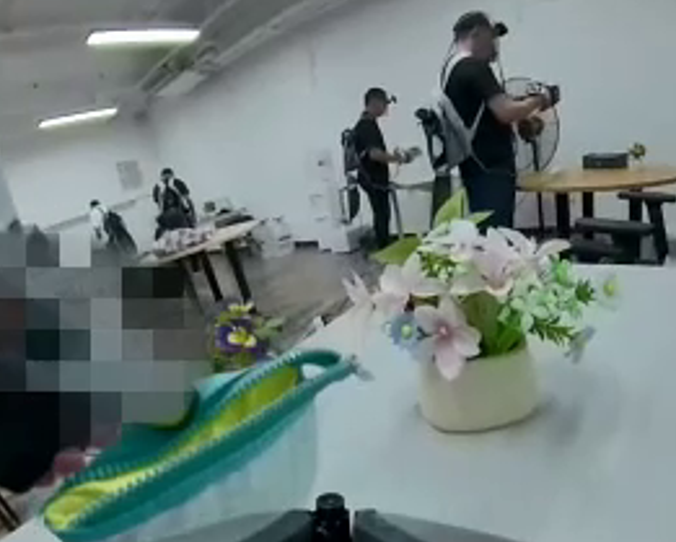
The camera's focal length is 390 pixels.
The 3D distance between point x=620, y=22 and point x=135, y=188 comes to 6.3 m.
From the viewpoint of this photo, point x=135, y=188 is 5.8 m away.
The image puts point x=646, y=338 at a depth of 0.4 m.
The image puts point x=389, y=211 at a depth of 3.5 m.
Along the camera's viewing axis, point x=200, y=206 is 6.2 m out.
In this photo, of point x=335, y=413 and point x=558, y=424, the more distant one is point x=335, y=413.
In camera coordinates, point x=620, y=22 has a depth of 2.5 m.
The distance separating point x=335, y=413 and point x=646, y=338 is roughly 0.4 m.
